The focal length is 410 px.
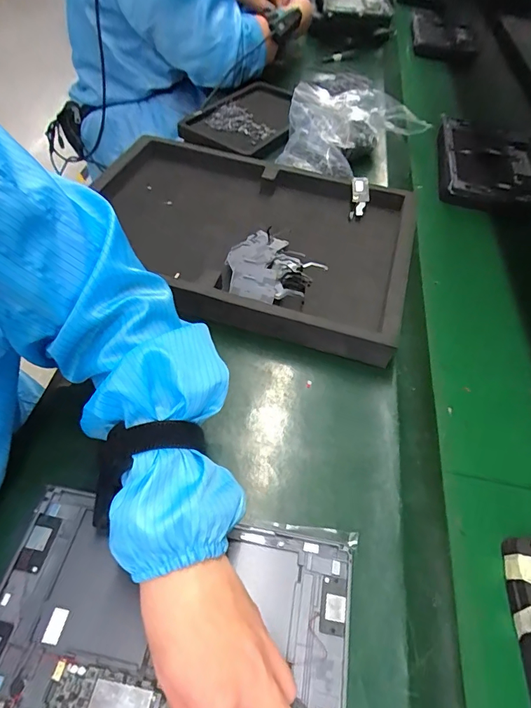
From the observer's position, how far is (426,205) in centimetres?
69.1

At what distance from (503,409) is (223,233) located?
394 mm

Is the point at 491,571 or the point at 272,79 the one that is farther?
the point at 272,79

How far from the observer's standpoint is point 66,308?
294mm

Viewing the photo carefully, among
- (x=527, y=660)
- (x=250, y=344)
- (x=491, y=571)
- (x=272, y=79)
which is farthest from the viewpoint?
(x=272, y=79)

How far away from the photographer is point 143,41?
0.764 meters

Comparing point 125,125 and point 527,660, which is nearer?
point 527,660

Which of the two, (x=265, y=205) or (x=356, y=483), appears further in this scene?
(x=265, y=205)

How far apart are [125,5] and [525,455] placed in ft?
3.055

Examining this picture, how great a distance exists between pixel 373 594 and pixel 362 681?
0.055m

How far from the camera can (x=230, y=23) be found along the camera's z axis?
729 millimetres

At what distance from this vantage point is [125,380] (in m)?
0.277

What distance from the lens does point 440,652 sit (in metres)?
0.297

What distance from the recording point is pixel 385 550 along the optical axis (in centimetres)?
33.5

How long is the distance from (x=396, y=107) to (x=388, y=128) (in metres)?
0.036

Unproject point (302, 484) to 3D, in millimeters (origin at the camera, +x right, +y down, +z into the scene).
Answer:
(33, 114, 364)

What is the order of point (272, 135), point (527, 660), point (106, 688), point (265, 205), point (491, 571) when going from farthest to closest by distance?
point (272, 135) → point (265, 205) → point (491, 571) → point (527, 660) → point (106, 688)

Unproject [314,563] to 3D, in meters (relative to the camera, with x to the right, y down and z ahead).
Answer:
(0.039, 0.166, 0.327)

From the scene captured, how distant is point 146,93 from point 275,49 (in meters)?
0.278

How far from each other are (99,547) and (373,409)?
0.274 m

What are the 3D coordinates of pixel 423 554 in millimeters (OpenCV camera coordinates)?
(128, 162, 335)

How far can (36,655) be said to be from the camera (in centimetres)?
28.3

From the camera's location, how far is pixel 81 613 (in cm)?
30.0
